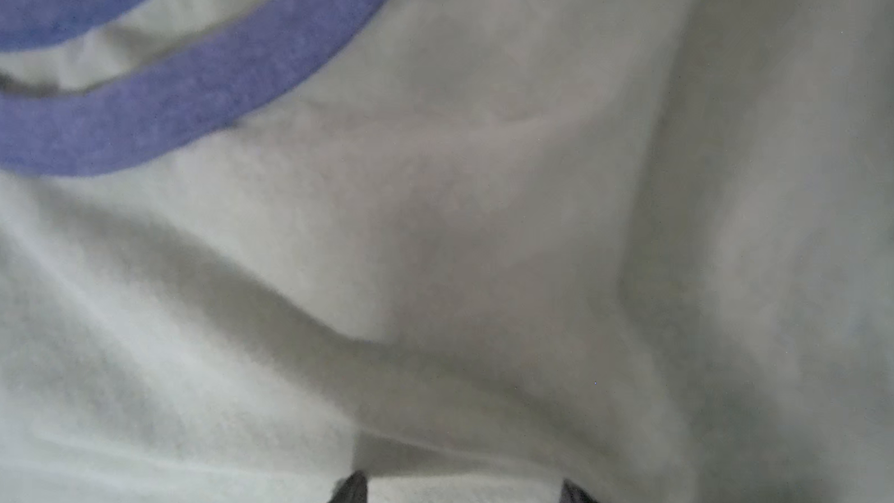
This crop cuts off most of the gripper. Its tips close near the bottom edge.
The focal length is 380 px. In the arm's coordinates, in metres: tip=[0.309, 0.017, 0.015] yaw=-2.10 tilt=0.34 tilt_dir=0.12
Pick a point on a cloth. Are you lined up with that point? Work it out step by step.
Cloth: at (570, 242)
Where the gripper would land: (468, 472)
Offset right in the picture ~ 0.023 m
Offset up in the picture ~ 0.058 m
Picture right, in the arm's axes = (cos(yaw), sin(yaw)) = (cos(-2.10), sin(-2.10)) = (-0.505, -0.863)
Picture up, in the arm's axes = (-sin(yaw), cos(yaw)) = (0.863, -0.505)
Move = offset right * picture right + offset up * picture up = 0.023 * (-0.505, -0.863) + 0.058 * (0.863, -0.505) = (0.038, -0.049) m
Target = tip + move = (0.309, 0.017) + (0.038, -0.049) = (0.347, -0.032) m
Distance to move = sqrt(0.038**2 + (-0.049)**2) = 0.062 m
Lined up (within 0.02 m)? 0.062 >= 0.02, so no
